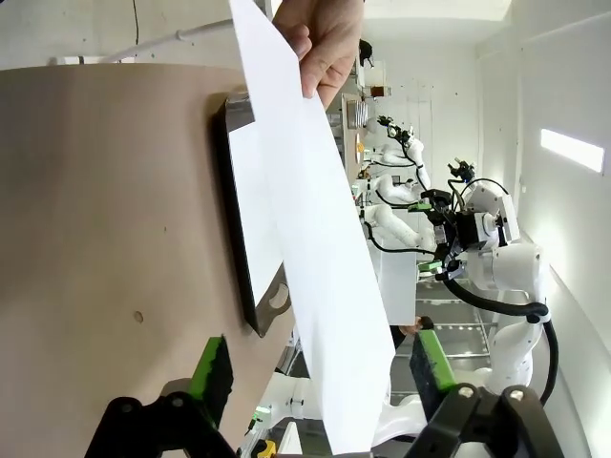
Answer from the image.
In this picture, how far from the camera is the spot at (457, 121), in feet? 13.1
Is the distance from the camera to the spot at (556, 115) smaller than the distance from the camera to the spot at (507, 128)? yes
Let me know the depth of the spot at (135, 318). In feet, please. 1.0
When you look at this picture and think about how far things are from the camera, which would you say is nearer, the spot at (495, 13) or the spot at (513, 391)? spot at (513, 391)
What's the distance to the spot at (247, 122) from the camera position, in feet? 1.8
